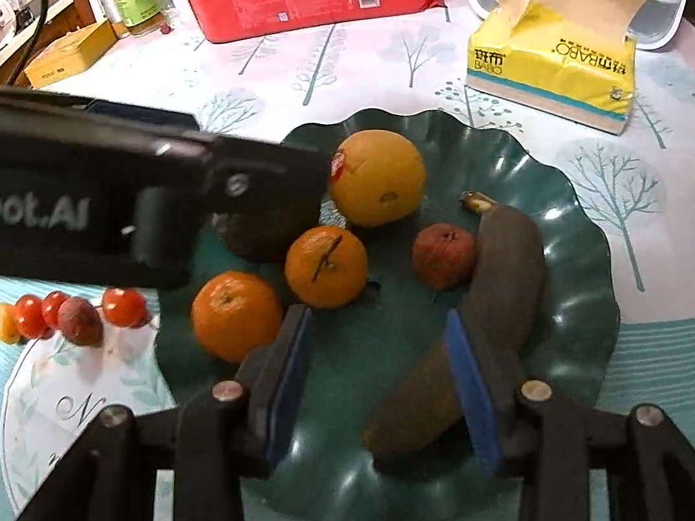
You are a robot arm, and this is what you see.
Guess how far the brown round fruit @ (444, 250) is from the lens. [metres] I'd say 0.180 metres.
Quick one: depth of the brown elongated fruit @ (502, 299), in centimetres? 15.9 centimetres from the camera.
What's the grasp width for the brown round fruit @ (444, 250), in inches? 1.2 inches
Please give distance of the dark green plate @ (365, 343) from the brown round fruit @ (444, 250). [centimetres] It's about 5.8 centimetres.
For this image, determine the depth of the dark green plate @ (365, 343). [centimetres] 18.1 centimetres.
